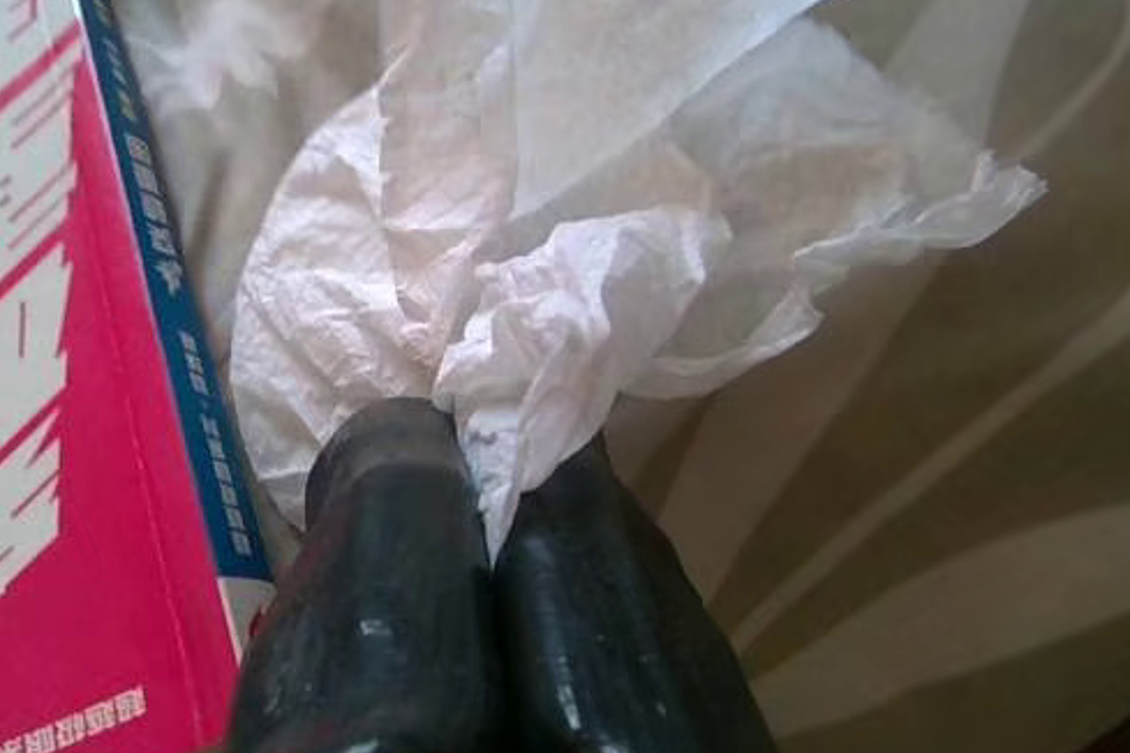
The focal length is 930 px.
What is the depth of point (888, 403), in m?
0.095
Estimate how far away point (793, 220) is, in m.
0.092
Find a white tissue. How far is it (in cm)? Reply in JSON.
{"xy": [606, 174], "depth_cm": 9.4}
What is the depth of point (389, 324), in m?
0.105
